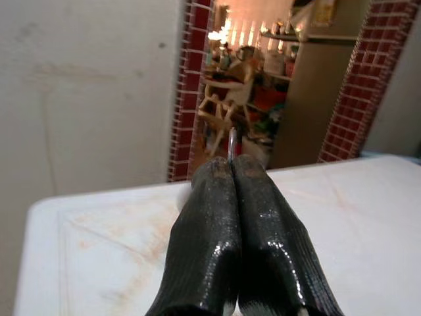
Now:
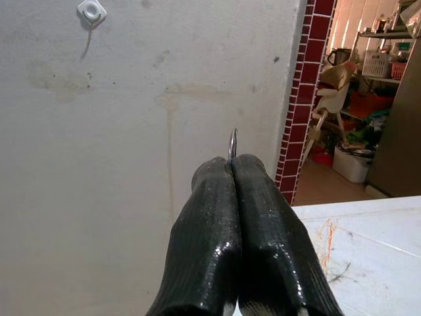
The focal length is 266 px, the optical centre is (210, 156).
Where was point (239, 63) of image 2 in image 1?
[122, 46]
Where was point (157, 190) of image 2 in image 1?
[36, 182]
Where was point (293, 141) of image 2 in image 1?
[184, 127]
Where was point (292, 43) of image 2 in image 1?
[176, 30]
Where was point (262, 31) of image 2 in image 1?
[145, 15]
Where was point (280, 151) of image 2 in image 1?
[172, 137]
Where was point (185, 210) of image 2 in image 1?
on the gripper
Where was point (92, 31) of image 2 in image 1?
out of view
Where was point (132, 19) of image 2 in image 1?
out of view
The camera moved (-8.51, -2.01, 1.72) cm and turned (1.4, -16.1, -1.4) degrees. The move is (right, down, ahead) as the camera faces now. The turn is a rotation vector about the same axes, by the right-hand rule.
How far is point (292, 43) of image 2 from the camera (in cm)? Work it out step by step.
Match in image 1: (176, 30)
Lens distortion: small
Without the rotation = (176, 30) rotated by (-1.4, 16.1, 1.4) degrees = (254, 37)
Shift in x = 254 - 292 = -38 px
Pixels from centre = 254 - 210 = 44 px
Depth = (focal length * move right - pixels from centre * move ahead) / shift = (266 * (-8.51) - 44 * 1.72) / (-38) = (-2263.66 - 75.68) / (-38) = -2339.34 / (-38) = 61.6 cm
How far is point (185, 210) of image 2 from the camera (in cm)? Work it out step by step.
Match in image 1: it moves with the camera, so can't triangulate
Estimated depth ~ 6.7 cm
